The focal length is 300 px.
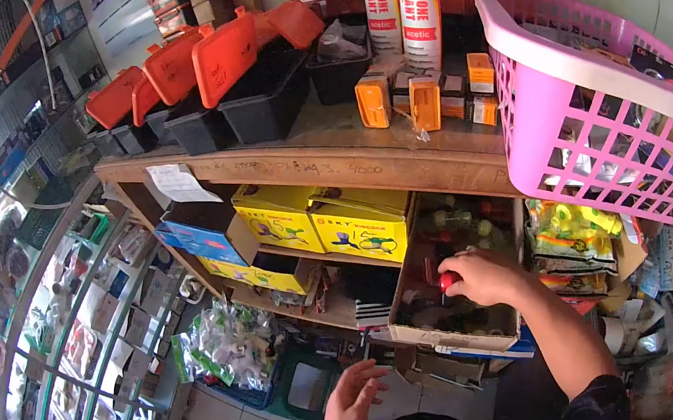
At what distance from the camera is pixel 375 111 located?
301mm

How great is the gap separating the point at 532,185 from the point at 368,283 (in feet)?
1.753

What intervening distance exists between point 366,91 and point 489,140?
13.9cm

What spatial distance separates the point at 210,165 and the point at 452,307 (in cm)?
39.9

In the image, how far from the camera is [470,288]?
34.2 centimetres

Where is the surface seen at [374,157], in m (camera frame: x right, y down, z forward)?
(0.038, -0.053, 0.297)

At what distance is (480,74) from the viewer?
26.1 cm

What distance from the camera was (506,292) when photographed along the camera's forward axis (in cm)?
29.6

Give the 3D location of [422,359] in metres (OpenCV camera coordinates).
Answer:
(0.324, 0.577, 1.004)

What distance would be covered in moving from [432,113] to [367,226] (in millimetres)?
216

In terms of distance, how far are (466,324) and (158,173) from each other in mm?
540

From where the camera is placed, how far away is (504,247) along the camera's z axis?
1.494ft

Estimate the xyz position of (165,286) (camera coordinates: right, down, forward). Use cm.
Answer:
(-82.1, 35.1, 120.3)

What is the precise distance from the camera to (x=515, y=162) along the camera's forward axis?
0.211 metres

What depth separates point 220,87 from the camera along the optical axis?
300 mm

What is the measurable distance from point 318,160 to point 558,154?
0.235 m

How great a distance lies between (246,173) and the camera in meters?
0.359

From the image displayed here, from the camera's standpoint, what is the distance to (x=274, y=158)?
33.3 centimetres

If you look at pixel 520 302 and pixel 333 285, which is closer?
pixel 520 302
